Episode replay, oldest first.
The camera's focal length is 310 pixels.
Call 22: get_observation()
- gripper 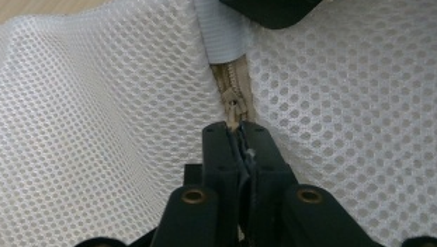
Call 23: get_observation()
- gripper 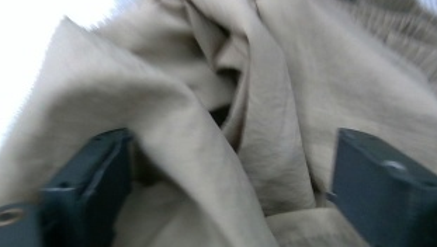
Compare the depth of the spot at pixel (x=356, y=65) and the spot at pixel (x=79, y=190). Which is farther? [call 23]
the spot at pixel (x=356, y=65)

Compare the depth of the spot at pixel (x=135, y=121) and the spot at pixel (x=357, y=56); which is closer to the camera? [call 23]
the spot at pixel (x=135, y=121)

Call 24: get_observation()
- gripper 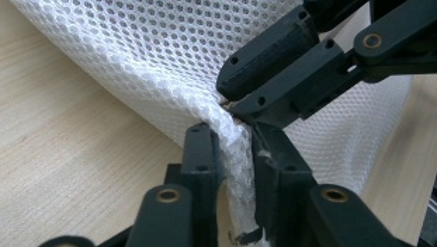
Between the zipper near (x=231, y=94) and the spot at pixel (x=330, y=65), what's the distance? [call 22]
about 39 millimetres

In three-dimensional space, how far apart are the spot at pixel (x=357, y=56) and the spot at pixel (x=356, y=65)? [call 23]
about 4 millimetres

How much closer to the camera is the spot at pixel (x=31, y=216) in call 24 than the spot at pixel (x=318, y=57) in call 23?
29 millimetres

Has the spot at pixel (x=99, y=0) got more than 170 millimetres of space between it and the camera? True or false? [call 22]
true

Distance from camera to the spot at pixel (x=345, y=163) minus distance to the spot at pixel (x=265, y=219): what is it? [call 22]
about 27 millimetres

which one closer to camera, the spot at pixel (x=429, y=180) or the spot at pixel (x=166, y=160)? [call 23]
the spot at pixel (x=429, y=180)

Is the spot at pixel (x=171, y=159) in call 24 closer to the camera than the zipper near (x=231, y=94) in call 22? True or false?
false

